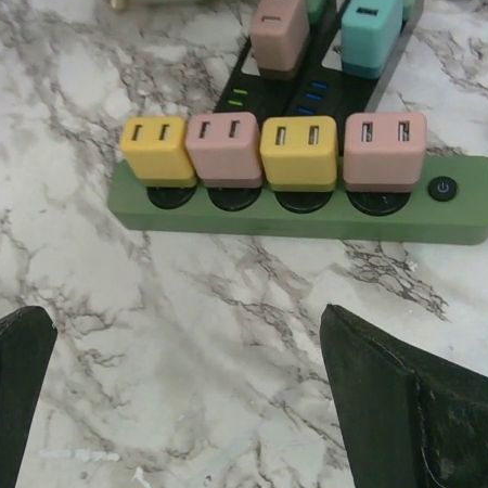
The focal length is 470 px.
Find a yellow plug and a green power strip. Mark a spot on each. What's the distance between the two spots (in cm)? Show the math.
Yellow plug: pixel (153, 137), depth ≈ 28.5 cm
Green power strip: pixel (453, 221), depth ≈ 26.8 cm
Gap across the image ≈ 18.1 cm
Depth gap = 28.5 − 26.8 = 1.7 cm
Total distance = √(gap across the image² + depth gap²) = √(18.1² + 1.7²) = 18.2 cm
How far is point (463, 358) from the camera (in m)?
0.268
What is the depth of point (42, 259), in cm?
37.3
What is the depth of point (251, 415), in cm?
29.0
